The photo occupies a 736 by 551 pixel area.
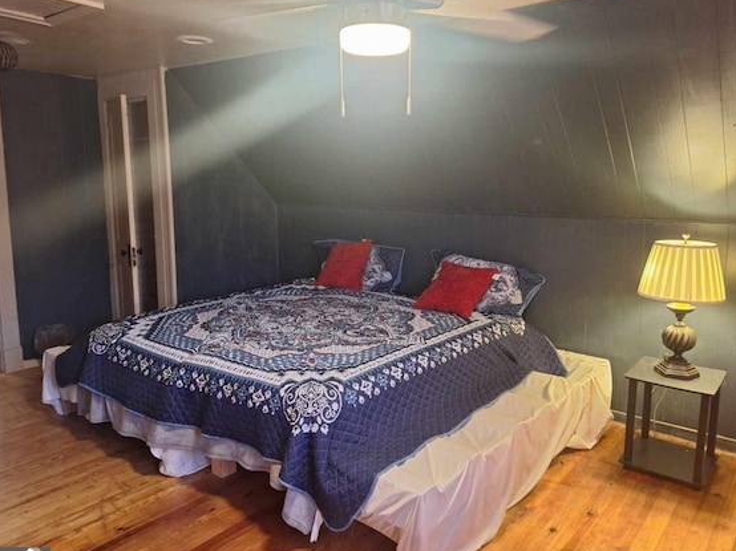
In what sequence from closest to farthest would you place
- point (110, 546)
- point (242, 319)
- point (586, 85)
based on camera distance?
point (110, 546), point (586, 85), point (242, 319)

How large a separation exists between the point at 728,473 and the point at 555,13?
232 cm

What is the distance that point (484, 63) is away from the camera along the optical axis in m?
2.88

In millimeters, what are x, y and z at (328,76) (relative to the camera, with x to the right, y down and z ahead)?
(-232, -1183, 3432)

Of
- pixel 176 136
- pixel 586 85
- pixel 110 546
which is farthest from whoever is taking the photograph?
pixel 176 136

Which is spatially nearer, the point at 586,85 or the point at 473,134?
the point at 586,85

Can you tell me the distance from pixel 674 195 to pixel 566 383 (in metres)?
1.12

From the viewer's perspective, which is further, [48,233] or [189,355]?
[48,233]

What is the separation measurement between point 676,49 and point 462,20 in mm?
887

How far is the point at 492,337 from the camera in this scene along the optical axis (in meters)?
3.14

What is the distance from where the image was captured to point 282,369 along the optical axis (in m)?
2.53

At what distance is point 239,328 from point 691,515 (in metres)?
2.28

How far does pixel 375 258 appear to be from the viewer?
4.24m

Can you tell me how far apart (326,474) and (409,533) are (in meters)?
0.36

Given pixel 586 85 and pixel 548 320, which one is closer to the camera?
pixel 586 85

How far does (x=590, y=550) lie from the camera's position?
2256 mm

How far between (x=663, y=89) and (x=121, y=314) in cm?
423

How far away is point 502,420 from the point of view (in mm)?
2594

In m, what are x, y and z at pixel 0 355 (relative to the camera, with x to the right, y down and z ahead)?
(-2.66, 0.57, 4.29)

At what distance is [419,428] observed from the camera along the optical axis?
240 centimetres

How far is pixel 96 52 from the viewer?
358 centimetres

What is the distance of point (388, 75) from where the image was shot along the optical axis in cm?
324

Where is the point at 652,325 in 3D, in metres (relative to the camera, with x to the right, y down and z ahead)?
(1.60, 0.28, 3.25)
